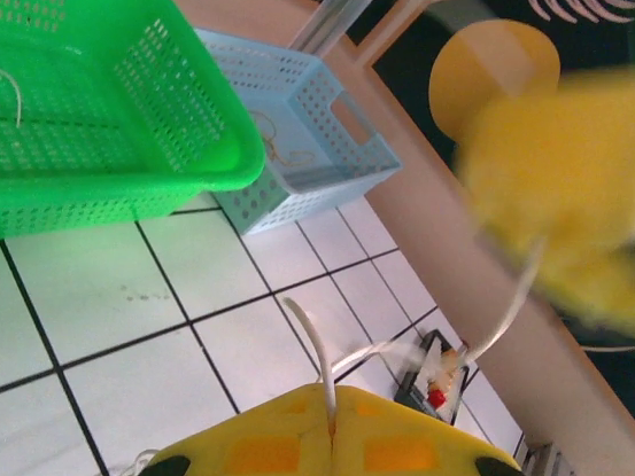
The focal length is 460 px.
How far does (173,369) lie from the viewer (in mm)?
317

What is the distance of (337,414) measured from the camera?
0.251 ft

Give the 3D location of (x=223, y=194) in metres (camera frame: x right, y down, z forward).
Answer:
(-0.092, -0.042, 0.443)

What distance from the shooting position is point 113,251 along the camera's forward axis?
33.9 cm

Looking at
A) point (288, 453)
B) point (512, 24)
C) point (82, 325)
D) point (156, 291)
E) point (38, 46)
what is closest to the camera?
point (288, 453)

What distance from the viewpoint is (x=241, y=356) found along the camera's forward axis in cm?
36.4

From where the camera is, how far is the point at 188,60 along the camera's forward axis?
401mm

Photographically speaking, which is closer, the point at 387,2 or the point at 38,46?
the point at 38,46

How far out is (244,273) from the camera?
42.1 centimetres

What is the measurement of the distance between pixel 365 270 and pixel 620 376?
1.212ft

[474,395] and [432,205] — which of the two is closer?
[474,395]

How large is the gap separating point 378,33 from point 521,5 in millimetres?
214

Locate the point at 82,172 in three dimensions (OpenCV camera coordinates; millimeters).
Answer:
(-185, -51, 356)

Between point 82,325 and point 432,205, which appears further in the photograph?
point 432,205

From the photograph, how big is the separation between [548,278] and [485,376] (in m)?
0.560

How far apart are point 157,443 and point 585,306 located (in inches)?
10.22

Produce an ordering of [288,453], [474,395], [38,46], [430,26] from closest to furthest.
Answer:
[288,453] → [38,46] → [474,395] → [430,26]

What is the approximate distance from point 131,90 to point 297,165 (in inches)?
9.06

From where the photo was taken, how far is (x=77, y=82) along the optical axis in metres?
0.408

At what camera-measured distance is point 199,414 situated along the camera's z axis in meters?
0.310

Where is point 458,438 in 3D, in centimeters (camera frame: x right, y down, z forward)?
(2.2, 3.1, 6.9)

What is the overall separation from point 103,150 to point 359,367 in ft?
1.021

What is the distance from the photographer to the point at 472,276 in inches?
26.89
